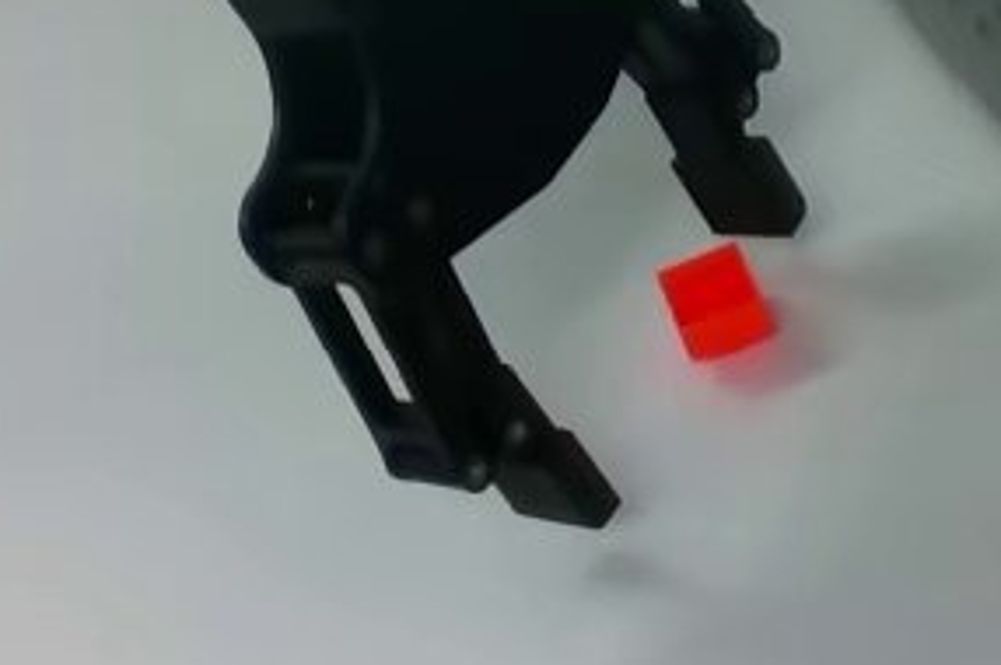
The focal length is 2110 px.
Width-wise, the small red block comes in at 1.5 cm.
